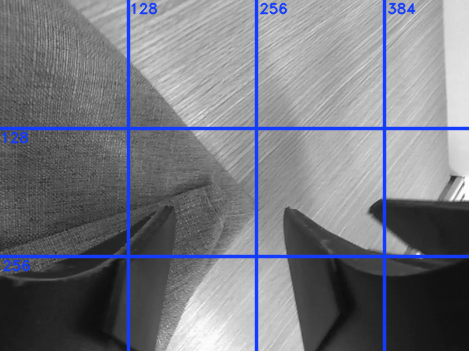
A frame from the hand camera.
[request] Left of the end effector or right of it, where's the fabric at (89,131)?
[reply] left
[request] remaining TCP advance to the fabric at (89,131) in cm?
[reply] 1.2cm
